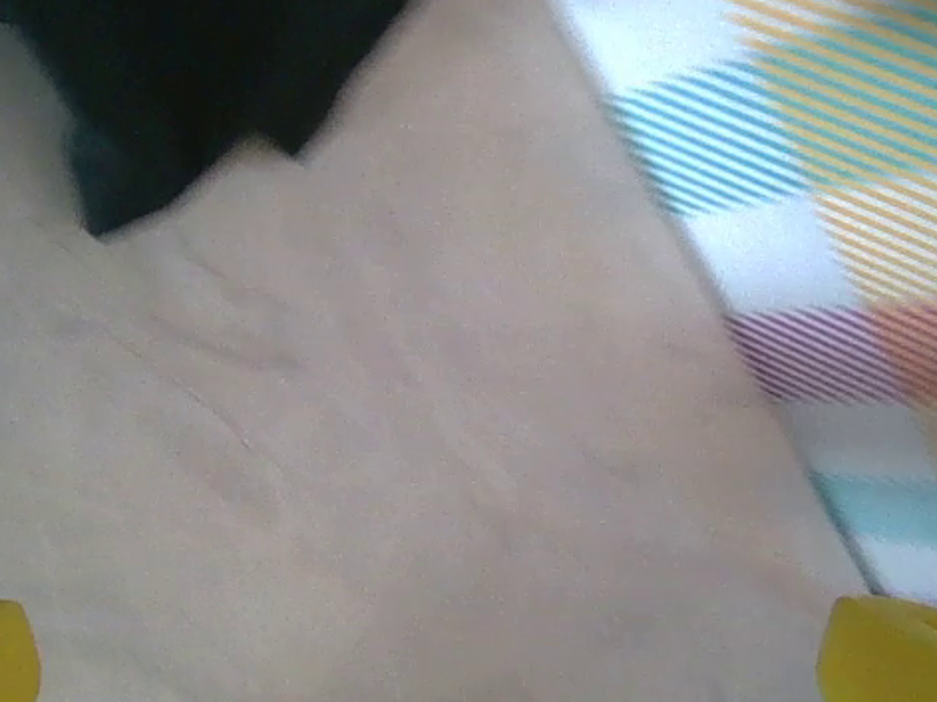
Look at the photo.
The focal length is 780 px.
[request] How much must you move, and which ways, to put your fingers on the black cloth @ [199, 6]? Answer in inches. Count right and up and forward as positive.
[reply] [-2.7, +2.4, +7.6]
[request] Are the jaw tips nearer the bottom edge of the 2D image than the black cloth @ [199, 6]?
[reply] yes
